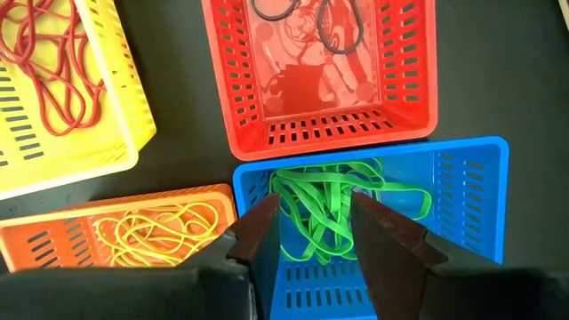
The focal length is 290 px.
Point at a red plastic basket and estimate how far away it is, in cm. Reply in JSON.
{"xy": [409, 80], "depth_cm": 16.8}
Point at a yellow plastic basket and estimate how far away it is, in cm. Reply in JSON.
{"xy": [98, 133], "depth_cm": 21.8}
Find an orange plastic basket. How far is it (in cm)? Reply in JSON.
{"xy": [53, 240], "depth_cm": 21.0}
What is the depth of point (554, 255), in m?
0.230
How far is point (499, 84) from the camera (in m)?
0.203
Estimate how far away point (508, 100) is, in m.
0.205
